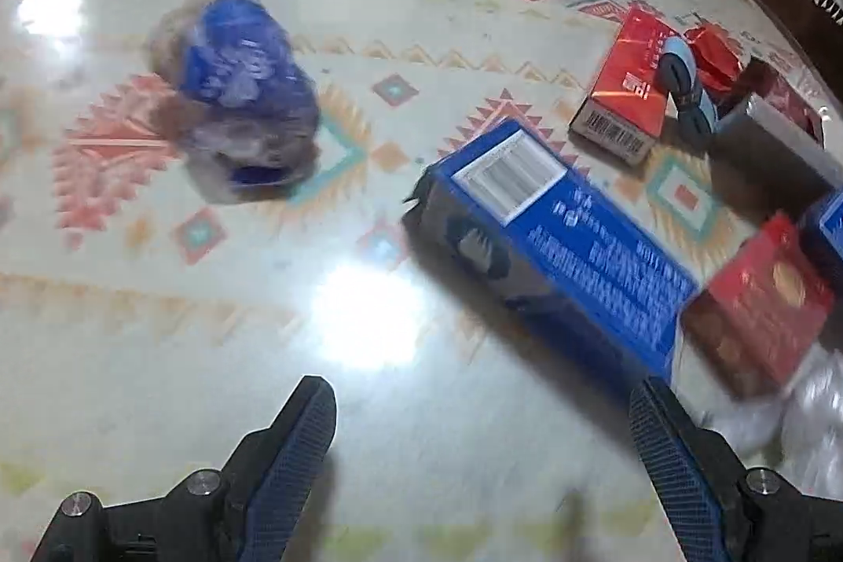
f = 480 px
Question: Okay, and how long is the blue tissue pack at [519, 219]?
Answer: Approx. 4 in.

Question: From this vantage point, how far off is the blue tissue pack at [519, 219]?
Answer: Approx. 6 in.

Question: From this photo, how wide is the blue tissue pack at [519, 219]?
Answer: Approx. 2 in.

